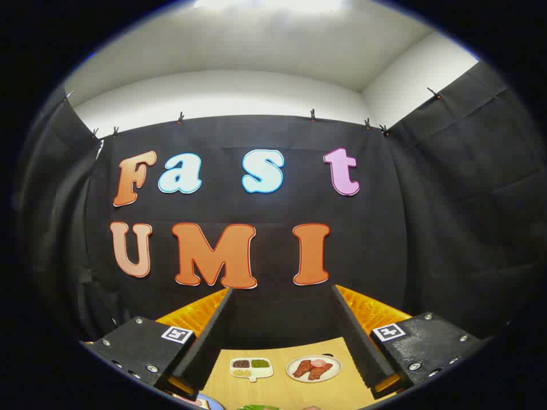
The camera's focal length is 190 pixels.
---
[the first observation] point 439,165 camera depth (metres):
0.614
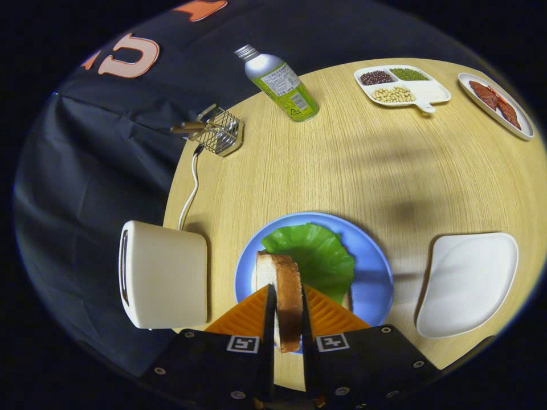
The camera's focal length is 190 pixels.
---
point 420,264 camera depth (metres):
0.148
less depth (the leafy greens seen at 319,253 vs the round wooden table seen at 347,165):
leafy greens
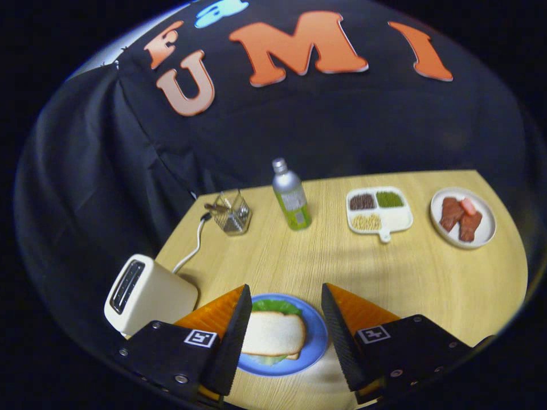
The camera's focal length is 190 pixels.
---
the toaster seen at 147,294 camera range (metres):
0.249
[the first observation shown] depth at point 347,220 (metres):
0.781
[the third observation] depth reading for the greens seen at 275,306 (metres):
0.297
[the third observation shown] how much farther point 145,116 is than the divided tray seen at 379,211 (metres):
0.277
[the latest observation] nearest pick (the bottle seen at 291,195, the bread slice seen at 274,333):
bread slice
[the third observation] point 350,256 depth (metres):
0.356
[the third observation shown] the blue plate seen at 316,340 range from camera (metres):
0.218
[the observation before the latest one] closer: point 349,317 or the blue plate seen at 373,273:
point 349,317
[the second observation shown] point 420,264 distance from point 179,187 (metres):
0.622
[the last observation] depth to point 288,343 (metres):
0.222
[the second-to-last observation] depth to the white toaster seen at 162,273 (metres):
0.243
